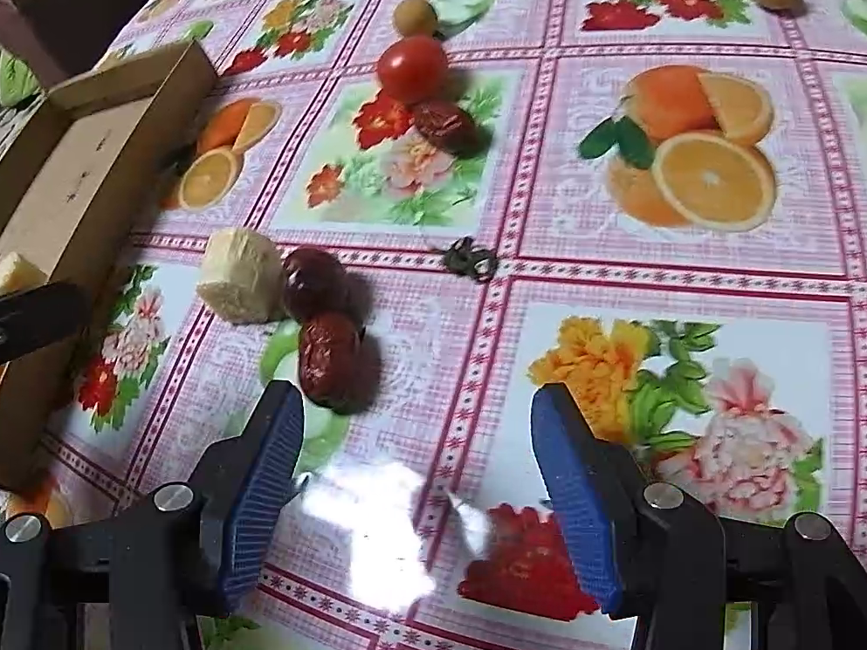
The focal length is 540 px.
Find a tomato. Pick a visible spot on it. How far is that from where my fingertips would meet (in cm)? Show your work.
Where the fingertips would meet: pixel (418, 403), depth ≈ 12.9 cm
Tomato: pixel (410, 70), depth ≈ 23.2 cm
Ahead = object depth − fingertip depth = 23.2 − 12.9 = 10.3 cm
Right of the fingertips ≈ -0.2 cm
Down from the fingertips ≈ -12.0 cm
Total distance = √(ahead² + right² + down²) = √(10.3² + (-0.2)² + (-12.0)²) = 15.8 cm
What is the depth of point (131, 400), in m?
0.208
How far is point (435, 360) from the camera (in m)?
0.172
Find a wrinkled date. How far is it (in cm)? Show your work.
Position in the image: (328, 345)
Opposite edges: (329, 312), (329, 407)
Apparent size = 407 − 312 = 95 px
Actual size ≈ 3.1 cm
Depth = focal length × actual size ÷ apparent size = 540 × 3.1 ÷ 95 = 17.6 cm
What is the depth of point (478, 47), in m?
0.261
